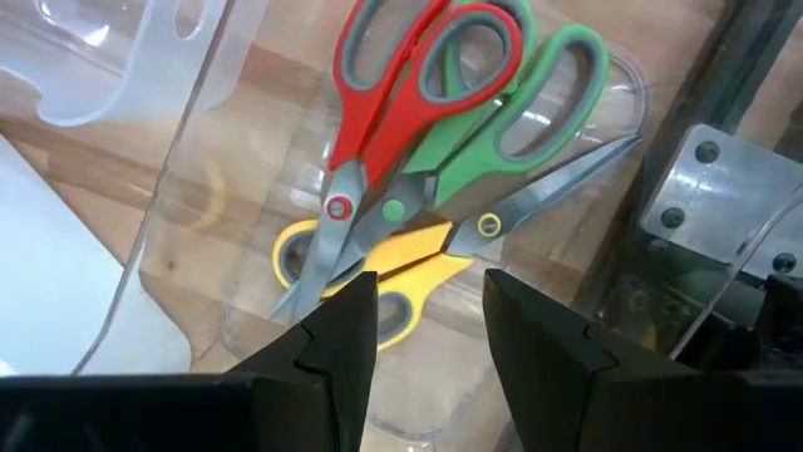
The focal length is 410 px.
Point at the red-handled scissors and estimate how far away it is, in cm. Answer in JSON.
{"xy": [378, 136], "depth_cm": 19.3}
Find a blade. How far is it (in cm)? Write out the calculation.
Location: (522, 206)
Edges: (447, 250), (639, 136)
Apparent size = √((639 − 447)² + (250 − 136)²) = 223 px
Physical size ≈ 10.9 cm
Distance = focal length × physical size / apparent size = 410 × 10.9 / 223 = 20.0 cm
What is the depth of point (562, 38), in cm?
18.8
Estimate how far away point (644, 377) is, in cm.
5.6
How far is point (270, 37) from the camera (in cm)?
19.8
